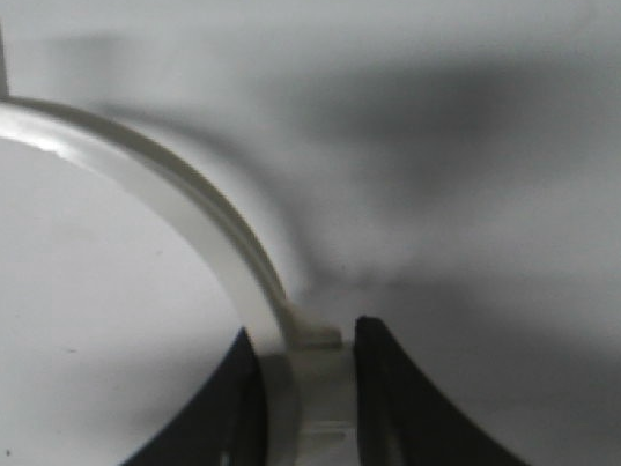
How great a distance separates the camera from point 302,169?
0.141 m

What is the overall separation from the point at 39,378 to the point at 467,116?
12.8cm

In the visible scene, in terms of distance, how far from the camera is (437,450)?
0.234 ft

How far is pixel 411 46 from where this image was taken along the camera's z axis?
0.448ft

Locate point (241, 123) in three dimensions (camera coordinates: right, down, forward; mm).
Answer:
(-17, -27, 140)

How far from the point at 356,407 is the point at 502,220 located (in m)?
0.078

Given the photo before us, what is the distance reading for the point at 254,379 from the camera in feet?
0.305

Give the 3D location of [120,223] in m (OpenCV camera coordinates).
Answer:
(-0.048, -0.002, 0.144)

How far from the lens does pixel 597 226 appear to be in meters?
0.142

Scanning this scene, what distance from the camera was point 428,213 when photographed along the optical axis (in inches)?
5.60

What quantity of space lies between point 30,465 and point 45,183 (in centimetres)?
7.5

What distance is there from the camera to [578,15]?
135 millimetres

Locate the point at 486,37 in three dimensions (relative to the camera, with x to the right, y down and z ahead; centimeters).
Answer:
(4.2, -4.7, 13.6)

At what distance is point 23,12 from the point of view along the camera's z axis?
0.446 ft

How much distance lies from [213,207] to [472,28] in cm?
8.0

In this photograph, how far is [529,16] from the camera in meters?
0.135

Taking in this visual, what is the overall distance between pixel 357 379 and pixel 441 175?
2.67 inches
